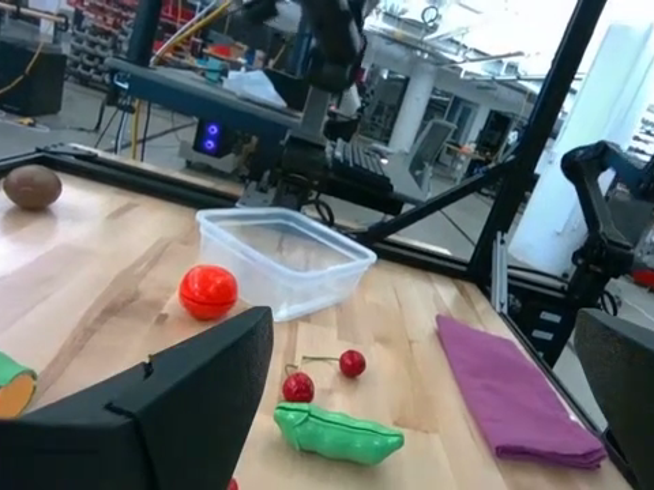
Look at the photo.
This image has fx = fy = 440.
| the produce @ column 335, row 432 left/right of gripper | left |
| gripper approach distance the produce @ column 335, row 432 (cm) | 15.6 |
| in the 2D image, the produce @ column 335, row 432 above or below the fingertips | below |
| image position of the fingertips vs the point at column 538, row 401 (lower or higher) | higher |
